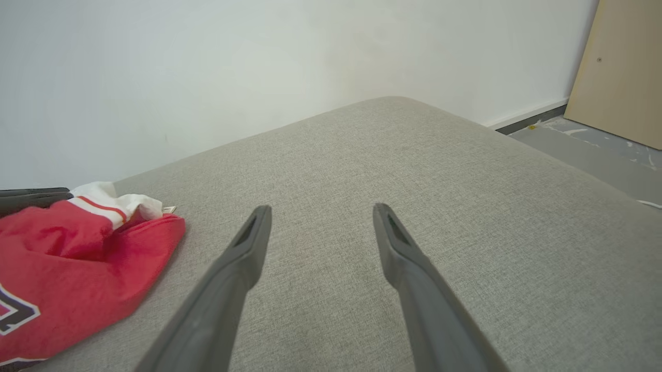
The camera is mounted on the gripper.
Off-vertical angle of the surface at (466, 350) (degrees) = 75
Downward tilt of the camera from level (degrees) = 37
